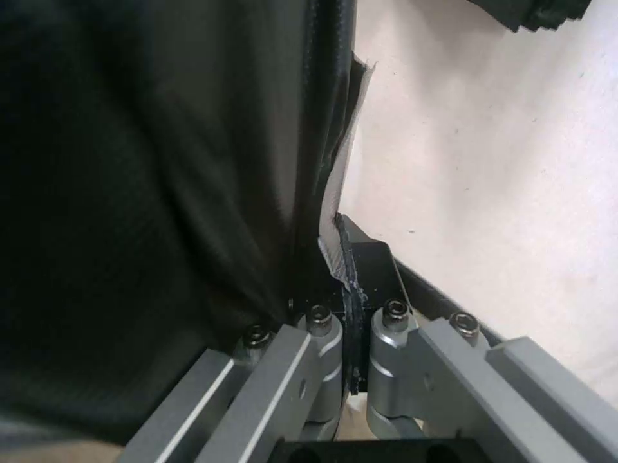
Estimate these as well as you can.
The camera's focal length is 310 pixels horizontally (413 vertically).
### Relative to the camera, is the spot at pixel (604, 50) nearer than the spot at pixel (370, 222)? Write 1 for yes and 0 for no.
1

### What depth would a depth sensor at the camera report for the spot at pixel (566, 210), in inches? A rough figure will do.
15 in

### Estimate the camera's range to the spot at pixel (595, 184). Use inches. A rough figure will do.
14 in

